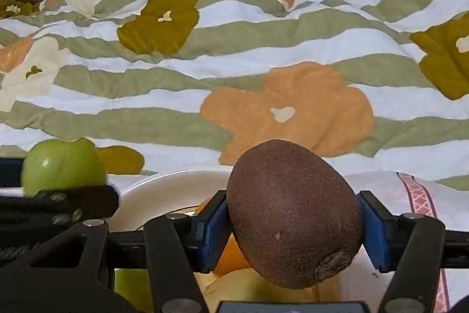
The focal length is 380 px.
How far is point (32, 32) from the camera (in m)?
1.063
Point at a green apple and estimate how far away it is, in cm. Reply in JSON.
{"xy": [55, 164], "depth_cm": 17.0}
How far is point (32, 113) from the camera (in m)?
0.720
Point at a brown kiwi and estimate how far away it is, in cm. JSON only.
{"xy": [295, 217], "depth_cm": 11.2}
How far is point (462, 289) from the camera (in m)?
0.202
